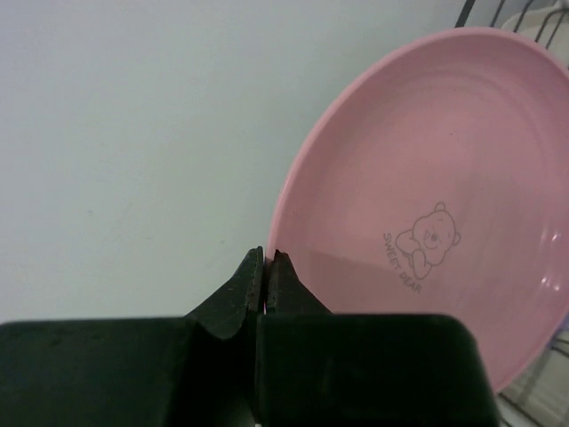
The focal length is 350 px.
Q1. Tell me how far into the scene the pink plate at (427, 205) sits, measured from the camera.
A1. 17.3cm

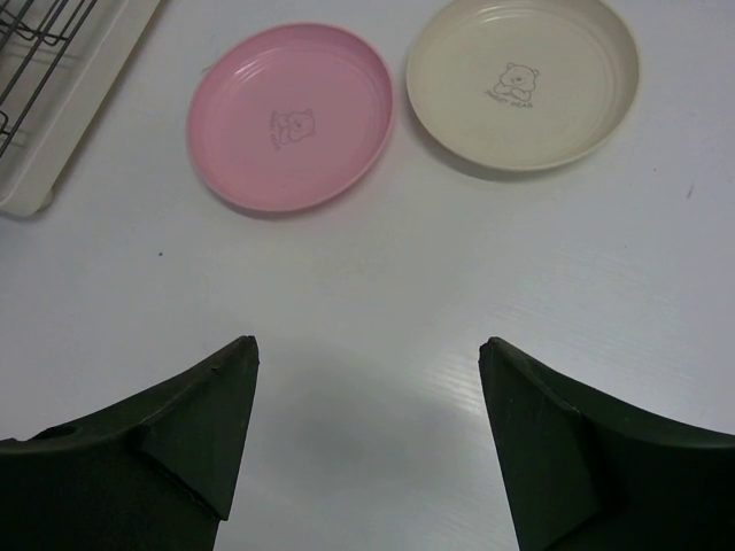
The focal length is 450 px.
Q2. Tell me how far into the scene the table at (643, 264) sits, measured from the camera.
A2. 35.4cm

